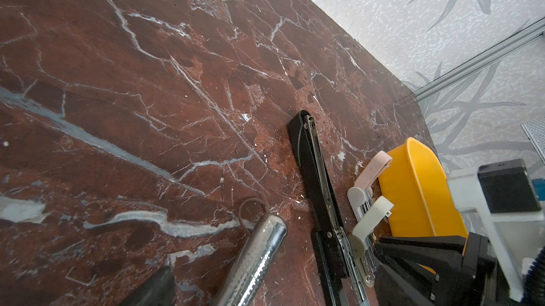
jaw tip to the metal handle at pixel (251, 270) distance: 6.2 cm
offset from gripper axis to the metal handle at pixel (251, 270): left by 1.5 cm and down by 4.6 cm
